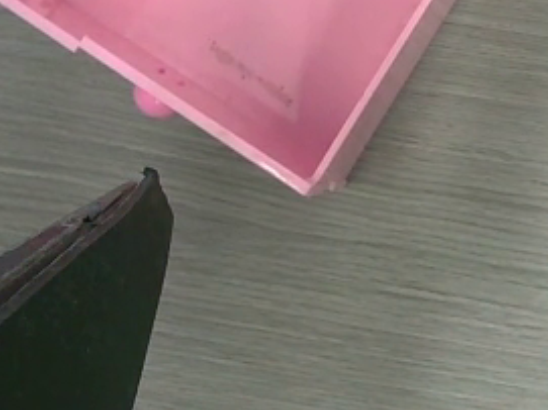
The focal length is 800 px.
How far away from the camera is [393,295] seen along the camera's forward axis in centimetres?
32.3

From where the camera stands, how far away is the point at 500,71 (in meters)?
0.308

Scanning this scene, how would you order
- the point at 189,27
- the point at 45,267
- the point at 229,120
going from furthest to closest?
the point at 189,27 → the point at 229,120 → the point at 45,267

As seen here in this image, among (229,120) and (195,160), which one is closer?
(229,120)

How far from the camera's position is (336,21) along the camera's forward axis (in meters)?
0.320

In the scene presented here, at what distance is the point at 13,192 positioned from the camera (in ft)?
1.179

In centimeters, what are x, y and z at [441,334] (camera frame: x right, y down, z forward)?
(6.7, 5.2, 31.9)

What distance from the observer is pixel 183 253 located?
343mm

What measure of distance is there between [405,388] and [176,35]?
17.2cm

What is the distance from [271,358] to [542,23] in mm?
175

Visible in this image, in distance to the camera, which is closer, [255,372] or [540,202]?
[540,202]

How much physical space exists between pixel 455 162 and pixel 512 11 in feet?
0.217

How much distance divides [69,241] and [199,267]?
0.224 metres

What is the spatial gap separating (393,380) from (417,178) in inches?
3.20

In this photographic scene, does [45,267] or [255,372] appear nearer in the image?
[45,267]

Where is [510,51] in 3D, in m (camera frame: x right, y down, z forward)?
(0.095, -0.062, 0.307)

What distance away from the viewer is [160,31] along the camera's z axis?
1.109 feet

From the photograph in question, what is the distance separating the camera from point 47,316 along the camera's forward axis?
0.106 metres

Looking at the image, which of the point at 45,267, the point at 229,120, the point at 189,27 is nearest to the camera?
the point at 45,267

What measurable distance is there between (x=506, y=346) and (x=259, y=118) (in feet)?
0.442

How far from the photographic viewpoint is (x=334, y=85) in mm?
321

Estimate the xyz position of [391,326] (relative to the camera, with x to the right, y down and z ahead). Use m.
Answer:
(0.048, 0.048, 0.323)

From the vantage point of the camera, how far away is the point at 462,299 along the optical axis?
316 millimetres
